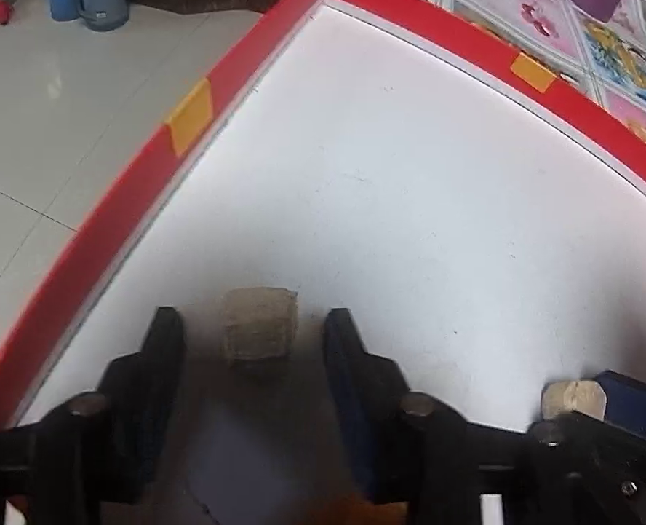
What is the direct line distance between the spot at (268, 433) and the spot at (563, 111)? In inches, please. 8.7 in
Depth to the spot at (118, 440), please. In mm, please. Estimated at 73 mm.
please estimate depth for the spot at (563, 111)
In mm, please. It's roughly 218 mm from the lens.
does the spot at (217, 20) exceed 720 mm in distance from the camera Yes.
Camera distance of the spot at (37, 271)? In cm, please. Maybe 85.6 cm.
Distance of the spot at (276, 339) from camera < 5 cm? No.
